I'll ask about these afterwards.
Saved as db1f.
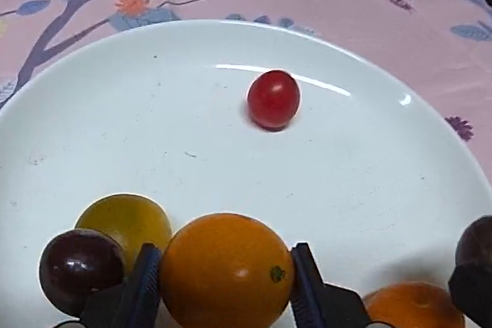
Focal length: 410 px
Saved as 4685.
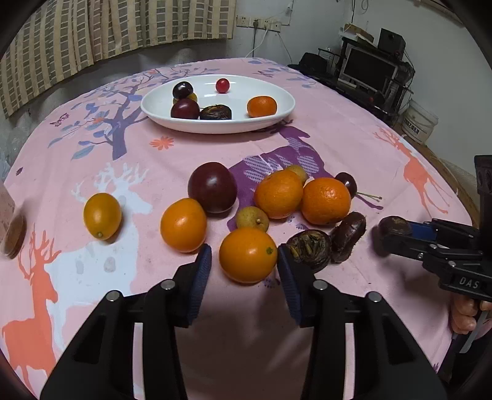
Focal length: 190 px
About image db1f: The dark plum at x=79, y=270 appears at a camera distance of 11 centimetres.
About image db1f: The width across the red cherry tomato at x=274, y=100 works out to 3 centimetres.
